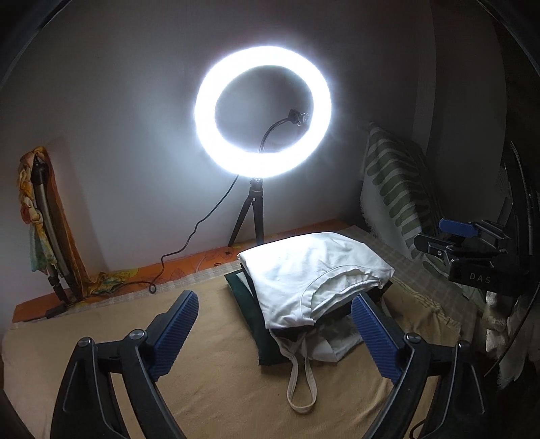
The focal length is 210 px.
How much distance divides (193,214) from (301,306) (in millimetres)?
315

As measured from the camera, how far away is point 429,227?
626mm

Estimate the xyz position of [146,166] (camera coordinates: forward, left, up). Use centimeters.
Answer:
(34.2, 24.6, 12.7)

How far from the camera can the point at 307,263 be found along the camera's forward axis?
0.354 meters

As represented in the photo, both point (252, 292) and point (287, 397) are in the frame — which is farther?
point (252, 292)

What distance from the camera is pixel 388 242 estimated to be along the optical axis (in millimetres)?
657

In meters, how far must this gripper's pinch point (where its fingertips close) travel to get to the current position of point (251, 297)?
0.226

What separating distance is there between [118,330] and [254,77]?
1.795 ft

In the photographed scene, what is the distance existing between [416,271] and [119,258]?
2.640ft

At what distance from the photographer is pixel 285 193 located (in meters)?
0.578

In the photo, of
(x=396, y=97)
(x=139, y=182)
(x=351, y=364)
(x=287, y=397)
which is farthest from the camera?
(x=396, y=97)

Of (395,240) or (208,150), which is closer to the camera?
(208,150)

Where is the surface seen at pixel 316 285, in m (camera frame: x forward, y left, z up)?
(0.314, -0.072, -0.087)

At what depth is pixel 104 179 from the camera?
0.299 m

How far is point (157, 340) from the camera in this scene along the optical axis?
6.6cm

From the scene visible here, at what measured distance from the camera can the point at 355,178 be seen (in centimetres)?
71.5

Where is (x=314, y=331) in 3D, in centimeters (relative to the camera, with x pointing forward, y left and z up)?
(29.6, -7.0, -16.0)

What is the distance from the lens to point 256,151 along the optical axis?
397mm

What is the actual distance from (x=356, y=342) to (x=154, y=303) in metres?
0.388

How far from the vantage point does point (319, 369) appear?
265 mm

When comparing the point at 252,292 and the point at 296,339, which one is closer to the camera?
the point at 296,339

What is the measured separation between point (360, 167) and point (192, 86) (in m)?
0.632

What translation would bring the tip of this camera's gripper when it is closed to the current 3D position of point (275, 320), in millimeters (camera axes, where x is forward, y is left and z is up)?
(120, -7, -83)

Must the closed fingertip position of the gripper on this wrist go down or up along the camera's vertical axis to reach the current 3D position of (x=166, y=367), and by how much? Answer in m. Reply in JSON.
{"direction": "down", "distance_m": 0.025}

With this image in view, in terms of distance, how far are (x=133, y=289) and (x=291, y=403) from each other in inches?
14.93

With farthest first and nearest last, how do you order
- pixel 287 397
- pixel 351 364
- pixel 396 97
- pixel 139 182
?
1. pixel 396 97
2. pixel 139 182
3. pixel 351 364
4. pixel 287 397

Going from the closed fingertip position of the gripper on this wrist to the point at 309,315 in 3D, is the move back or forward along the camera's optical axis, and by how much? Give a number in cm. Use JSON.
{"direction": "forward", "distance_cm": 13.5}
